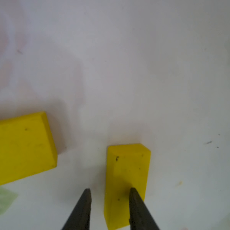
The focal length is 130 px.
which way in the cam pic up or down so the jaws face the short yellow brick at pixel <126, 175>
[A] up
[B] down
[A] up
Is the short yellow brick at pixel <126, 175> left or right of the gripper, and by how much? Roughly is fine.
right by 1 cm
